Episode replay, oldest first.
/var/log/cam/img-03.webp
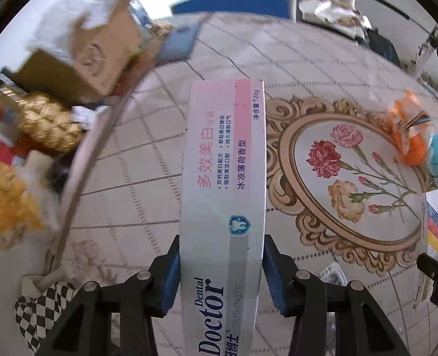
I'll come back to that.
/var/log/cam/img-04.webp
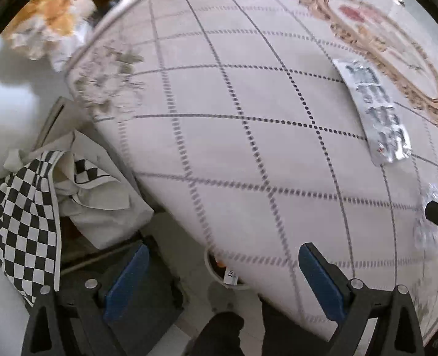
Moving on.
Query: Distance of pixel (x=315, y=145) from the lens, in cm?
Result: 14.5
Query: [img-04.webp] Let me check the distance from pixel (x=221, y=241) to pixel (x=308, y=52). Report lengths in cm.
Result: 21.1
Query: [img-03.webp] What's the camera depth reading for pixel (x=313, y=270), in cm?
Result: 17.8
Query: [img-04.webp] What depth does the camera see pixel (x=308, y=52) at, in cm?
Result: 15.4
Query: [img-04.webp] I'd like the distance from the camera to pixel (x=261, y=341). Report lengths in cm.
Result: 74.9
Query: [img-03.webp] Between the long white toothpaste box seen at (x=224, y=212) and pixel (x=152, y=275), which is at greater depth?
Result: long white toothpaste box seen at (x=224, y=212)
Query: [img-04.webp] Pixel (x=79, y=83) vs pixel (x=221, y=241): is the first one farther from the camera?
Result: yes
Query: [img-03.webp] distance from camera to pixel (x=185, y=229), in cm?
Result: 10.0
